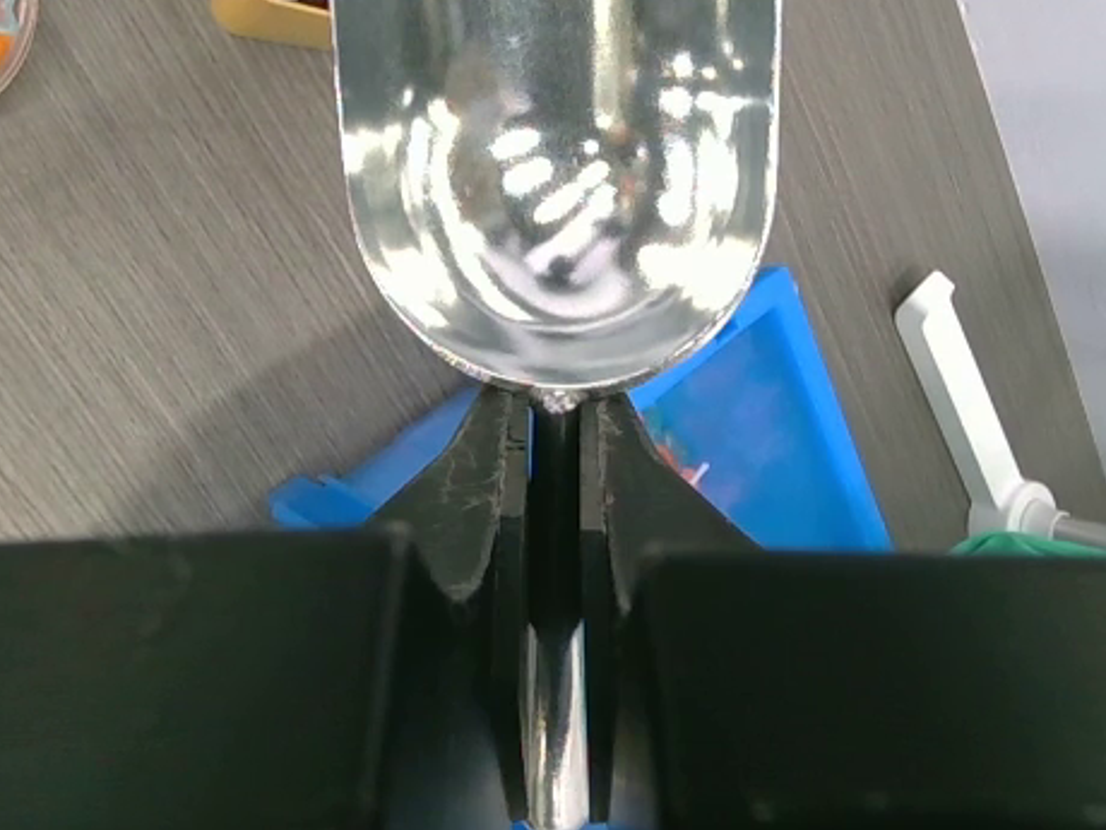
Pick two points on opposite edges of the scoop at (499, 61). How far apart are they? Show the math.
Real size ≈ 5.9 cm
Edge pixels: (335, 61), (777, 61)
Size in pixels = 777 - 335 = 442 px
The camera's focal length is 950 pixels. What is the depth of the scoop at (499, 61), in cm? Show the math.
Depth = focal length * real size / size in pixels = 950 * 5.9 / 442 = 12.7 cm
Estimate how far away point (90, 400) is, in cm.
31.4
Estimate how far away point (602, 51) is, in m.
0.13
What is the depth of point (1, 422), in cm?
30.0
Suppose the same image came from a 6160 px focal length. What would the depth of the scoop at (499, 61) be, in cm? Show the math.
Depth = focal length * real size / size in pixels = 6160 * 5.9 / 442 = 82.2 cm
